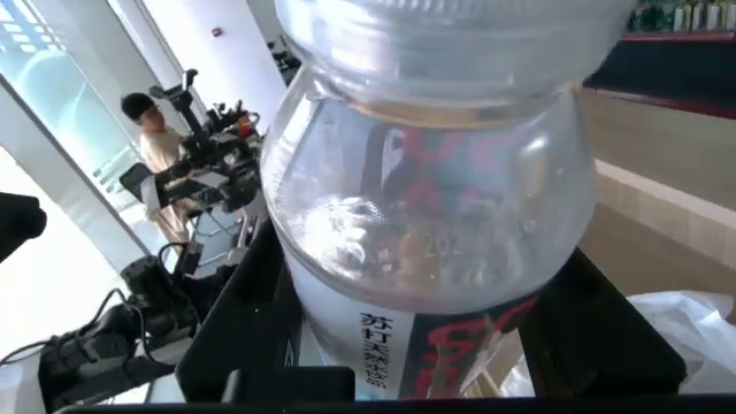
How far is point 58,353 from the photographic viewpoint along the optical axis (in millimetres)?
510

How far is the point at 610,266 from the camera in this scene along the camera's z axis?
2.343 ft

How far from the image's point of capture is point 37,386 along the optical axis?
48.6 cm

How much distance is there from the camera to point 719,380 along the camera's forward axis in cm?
51.2
